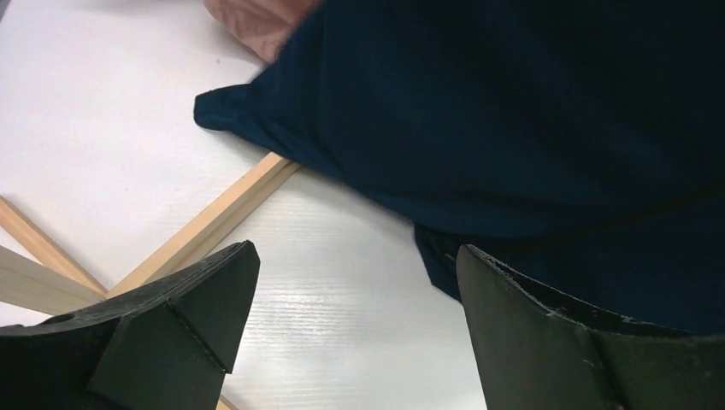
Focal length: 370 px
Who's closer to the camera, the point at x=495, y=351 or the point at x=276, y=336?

The point at x=495, y=351.

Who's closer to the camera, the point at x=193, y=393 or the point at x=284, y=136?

The point at x=193, y=393.

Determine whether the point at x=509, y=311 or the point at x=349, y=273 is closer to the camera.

The point at x=509, y=311.

